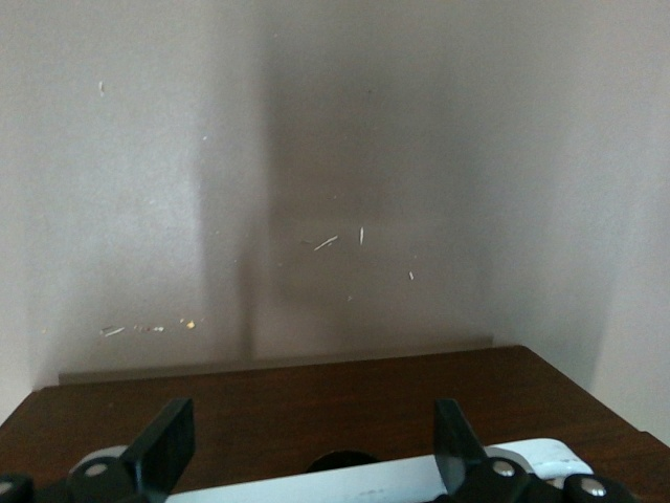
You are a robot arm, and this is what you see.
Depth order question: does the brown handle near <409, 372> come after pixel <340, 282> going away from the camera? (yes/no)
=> The camera can't see the brown handle from here.
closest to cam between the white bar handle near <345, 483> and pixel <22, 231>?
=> That's the white bar handle near <345, 483>.
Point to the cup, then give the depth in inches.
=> No cup in view, so I can't say.
